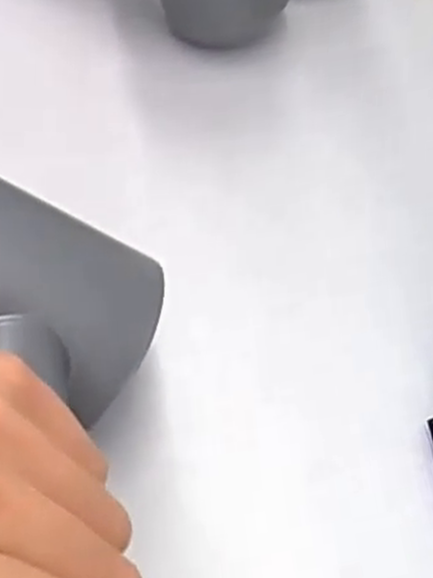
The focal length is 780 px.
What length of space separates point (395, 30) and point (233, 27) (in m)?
0.102

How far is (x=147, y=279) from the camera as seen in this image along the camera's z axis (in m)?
0.292

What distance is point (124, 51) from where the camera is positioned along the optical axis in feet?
1.558

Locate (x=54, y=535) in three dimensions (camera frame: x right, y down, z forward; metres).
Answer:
(-0.036, 0.055, 0.177)

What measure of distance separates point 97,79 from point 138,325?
242 mm

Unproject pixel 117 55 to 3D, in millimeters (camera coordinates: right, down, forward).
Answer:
(-59, -140, 474)

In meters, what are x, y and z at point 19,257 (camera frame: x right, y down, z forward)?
(-0.068, -0.011, 0.275)

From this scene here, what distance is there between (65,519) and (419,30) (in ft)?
1.298

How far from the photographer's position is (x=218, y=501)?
0.316 meters

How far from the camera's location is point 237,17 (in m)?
0.448

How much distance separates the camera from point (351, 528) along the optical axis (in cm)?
31.0

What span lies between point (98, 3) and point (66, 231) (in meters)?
0.273

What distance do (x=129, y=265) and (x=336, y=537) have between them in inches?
5.35

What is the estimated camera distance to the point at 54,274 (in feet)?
0.912

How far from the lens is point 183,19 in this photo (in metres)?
0.449

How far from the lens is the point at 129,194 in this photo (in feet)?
1.425

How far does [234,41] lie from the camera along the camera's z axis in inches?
18.06
